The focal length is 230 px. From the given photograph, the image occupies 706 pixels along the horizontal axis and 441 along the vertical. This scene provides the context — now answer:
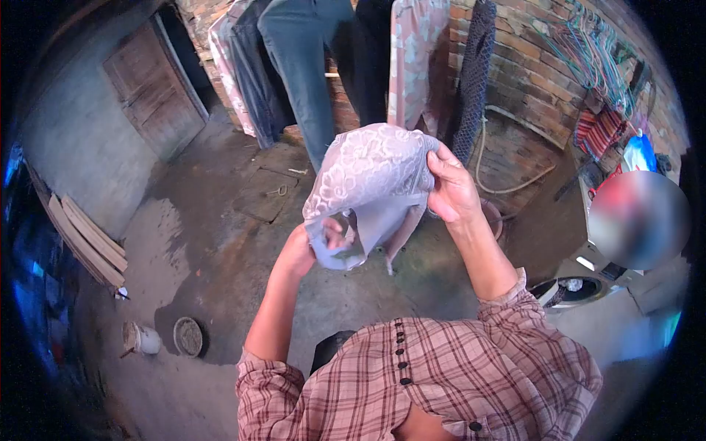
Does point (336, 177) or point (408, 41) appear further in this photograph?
point (408, 41)

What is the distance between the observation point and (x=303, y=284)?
4.856 feet

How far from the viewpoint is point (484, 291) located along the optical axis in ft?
1.034

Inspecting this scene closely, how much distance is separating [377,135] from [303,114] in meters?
0.728

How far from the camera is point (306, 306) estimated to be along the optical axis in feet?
4.737

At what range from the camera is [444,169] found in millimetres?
274

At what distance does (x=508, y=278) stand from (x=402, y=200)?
0.230m

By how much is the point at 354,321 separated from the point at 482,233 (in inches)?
49.57

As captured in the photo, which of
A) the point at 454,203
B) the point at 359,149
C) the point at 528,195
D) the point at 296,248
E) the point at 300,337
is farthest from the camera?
the point at 300,337

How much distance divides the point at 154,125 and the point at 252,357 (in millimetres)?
3278

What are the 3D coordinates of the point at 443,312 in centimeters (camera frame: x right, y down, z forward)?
(68.4, 78.3, 144.7)

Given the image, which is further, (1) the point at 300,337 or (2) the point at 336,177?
(1) the point at 300,337

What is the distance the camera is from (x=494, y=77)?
0.765m

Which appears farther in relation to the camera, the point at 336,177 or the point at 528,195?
the point at 528,195

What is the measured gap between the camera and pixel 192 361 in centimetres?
111.1

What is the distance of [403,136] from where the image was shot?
0.849 ft

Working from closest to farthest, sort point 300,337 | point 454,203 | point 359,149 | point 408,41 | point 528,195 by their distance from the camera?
1. point 359,149
2. point 454,203
3. point 408,41
4. point 528,195
5. point 300,337

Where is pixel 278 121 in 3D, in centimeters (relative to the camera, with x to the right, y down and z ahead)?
(-37.6, -44.0, 106.4)

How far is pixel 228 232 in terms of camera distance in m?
1.816

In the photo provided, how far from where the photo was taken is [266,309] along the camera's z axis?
346 millimetres

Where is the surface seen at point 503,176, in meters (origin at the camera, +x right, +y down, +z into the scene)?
(0.979, -0.197, 1.215)

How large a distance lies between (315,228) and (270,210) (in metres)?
1.656

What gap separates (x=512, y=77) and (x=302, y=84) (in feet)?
3.104
